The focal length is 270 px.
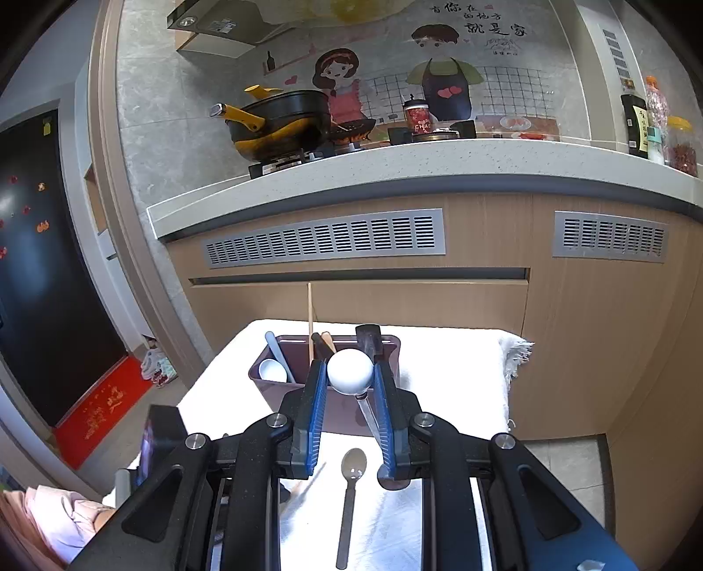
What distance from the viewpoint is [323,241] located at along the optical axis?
50.9 centimetres

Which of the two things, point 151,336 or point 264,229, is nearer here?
point 264,229

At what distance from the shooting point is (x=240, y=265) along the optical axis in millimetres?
624

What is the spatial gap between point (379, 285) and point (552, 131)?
0.852 metres

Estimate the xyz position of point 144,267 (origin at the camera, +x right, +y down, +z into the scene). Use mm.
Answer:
(-617, -92, 638)

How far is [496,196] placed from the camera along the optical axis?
355 millimetres

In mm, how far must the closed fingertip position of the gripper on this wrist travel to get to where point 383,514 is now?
229

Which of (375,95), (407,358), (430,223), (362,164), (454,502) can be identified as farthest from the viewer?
(375,95)

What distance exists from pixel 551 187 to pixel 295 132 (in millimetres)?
607

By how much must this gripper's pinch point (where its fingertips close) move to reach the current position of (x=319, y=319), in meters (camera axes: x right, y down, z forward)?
(-0.071, 0.011, 0.487)

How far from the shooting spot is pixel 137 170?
0.566 meters

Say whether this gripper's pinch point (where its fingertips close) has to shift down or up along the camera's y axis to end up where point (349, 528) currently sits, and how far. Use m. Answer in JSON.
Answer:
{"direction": "down", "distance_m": 0.215}

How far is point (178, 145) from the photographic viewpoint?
2.255 feet

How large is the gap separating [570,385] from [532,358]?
0.511 ft

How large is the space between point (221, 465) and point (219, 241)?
2.135 ft

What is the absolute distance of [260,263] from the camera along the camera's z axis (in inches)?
23.46

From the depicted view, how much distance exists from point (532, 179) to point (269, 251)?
52.9 cm

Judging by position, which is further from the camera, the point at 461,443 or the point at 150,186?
the point at 150,186

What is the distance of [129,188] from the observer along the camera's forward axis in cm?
54.9

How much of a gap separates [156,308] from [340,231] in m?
0.637

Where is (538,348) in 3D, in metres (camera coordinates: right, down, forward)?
(0.383, 0.102, 0.447)

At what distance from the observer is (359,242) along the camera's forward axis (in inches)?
19.04

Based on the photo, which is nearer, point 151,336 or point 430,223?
point 430,223

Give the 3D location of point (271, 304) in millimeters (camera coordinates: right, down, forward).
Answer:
(-195, 15, 652)

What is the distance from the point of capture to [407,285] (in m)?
0.493

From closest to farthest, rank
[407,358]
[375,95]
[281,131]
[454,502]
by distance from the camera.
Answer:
1. [454,502]
2. [407,358]
3. [281,131]
4. [375,95]

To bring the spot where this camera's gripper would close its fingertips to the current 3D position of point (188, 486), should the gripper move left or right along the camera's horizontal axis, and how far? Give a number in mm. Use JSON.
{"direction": "left", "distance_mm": 40}
